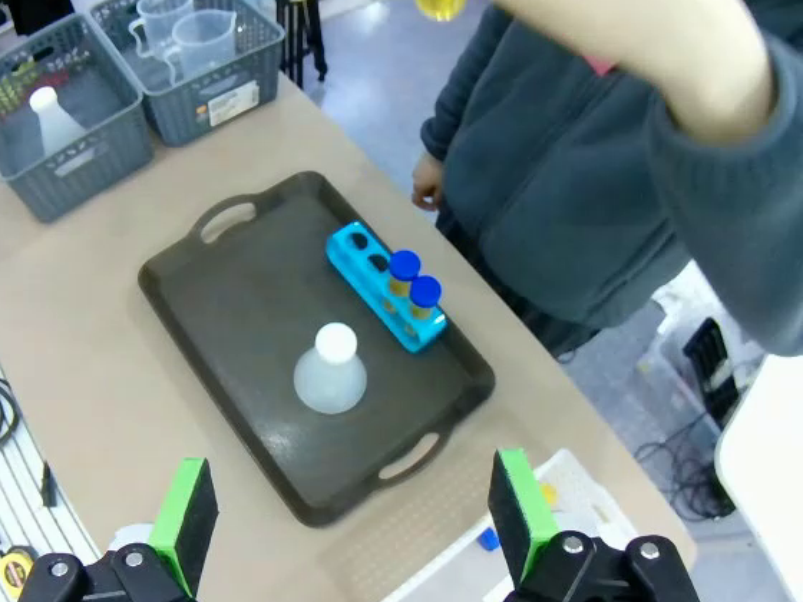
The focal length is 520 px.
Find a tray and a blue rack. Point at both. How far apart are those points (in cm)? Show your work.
Tray: at (244, 300), depth ~ 64.4 cm
Blue rack: at (354, 251), depth ~ 61.8 cm
Offset across the image ~ 14.9 cm
Depth offset = 64.4 - 61.8 = 2.6 cm
Total distance = sqrt(offset across the image**2 + depth offset**2) = sqrt(14.9**2 + 2.6**2) = 15.1 cm
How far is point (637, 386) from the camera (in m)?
1.604
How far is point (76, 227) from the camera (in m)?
0.674
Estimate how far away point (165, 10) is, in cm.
76.2
